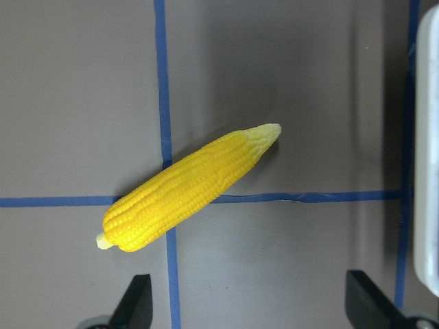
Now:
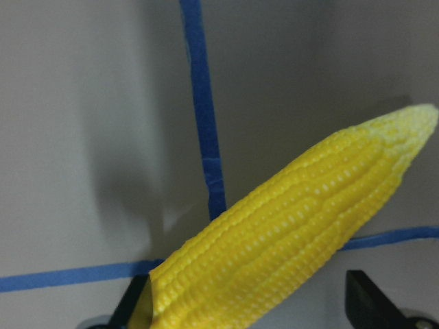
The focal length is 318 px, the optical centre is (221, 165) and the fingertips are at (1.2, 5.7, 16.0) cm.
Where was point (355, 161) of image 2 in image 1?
[232, 145]
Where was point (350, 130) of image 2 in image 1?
[235, 131]
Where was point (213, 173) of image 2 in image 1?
[166, 149]
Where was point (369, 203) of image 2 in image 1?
[236, 165]
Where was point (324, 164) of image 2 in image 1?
[218, 145]
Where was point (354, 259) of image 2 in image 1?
[243, 208]
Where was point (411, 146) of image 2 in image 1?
[263, 142]
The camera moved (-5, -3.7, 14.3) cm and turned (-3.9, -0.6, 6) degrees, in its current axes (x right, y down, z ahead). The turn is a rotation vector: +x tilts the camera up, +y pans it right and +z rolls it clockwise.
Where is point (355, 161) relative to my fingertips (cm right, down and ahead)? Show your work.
In image 1: (232, 145)
Lens distortion: small
Without the rotation = (232, 145) rotated by (3.9, 0.6, -6) degrees = (232, 122)
Shift in x = 232 − 355 = -123 px
Pixels from centre = 232 − 221 = 11 px
Depth = (focal length × move right − pixels from centre × move ahead) ÷ shift = (318 × (-5) − 11 × 14.3) ÷ (-123) = (-1590 − 157.3) ÷ (-123) = -1747.3 ÷ (-123) = 14.2 cm
Right of the camera = (x − centre x) × depth ÷ focal length = (355 − 221) × 14.2 ÷ 318 = 6.0 cm
Down from the camera = (y − centre y) × depth ÷ focal length = (161 − 165) × 14.2 ÷ 318 = -0.2 cm
Offset = (right, down, depth) − fingertips = (6.0, -0.2, 14.2) − (1.2, 5.7, 16.0) = (4.8, -5.9, -1.8) cm
Is that point where the fingertips would close? no
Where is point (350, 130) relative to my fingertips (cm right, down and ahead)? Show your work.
In image 1: (235, 131)
Lens distortion: small
Without the rotation = (235, 131) rotated by (3.9, 0.6, -6) degrees = (234, 107)
Shift in x = 234 − 350 = -116 px
Pixels from centre = 234 − 221 = 13 px
Depth = (focal length × move right − pixels from centre × move ahead) ÷ shift = (318 × (-5) − 13 × 14.3) ÷ (-116) = (-1590 − 185.9) ÷ (-116) = -1775.9 ÷ (-116) = 15.3 cm
Right of the camera = (x − centre x) × depth ÷ focal length = (350 − 221) × 15.3 ÷ 318 = 6.2 cm
Down from the camera = (y − centre y) × depth ÷ focal length = (130 − 165) × 15.3 ÷ 318 = -1.7 cm
Offset = (right, down, depth) − fingertips = (6.2, -1.7, 15.3) − (1.2, 5.7, 16.0) = (5.0, -7.4, -0.7) cm
Is that point where the fingertips would close? no
